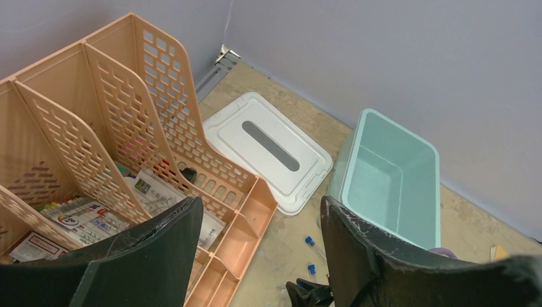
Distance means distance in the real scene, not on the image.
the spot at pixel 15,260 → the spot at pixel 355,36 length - 735 millimeters.
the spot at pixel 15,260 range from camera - 376 millimeters.
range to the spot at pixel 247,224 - 476 millimeters.
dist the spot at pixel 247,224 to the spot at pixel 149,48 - 313 millimeters.
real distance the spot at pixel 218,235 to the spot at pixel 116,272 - 429 millimeters.
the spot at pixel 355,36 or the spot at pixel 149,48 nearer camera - The spot at pixel 149,48.
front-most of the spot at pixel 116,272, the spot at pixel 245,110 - The spot at pixel 116,272.
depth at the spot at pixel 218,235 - 477 millimeters.
